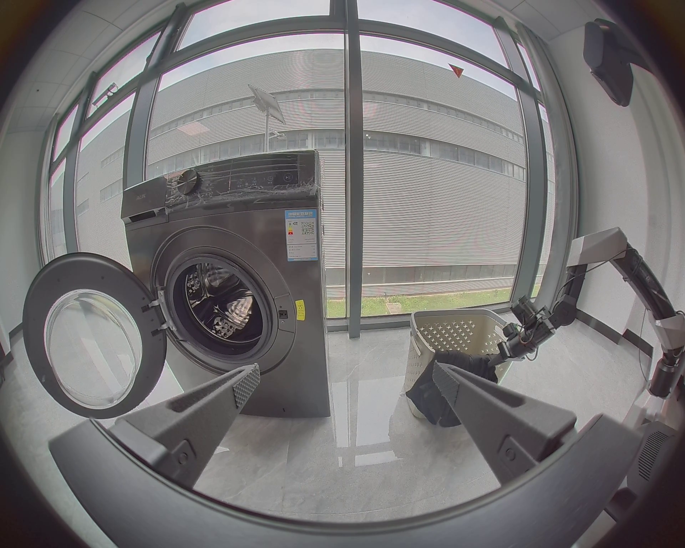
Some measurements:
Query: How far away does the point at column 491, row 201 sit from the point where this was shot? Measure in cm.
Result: 104.5
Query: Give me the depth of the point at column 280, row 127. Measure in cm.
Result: 81.7
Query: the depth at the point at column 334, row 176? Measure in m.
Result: 0.917
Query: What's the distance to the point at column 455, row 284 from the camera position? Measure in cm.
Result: 121.2
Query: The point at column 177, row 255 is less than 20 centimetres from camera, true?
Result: No.
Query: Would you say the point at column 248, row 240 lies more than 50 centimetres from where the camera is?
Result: No.
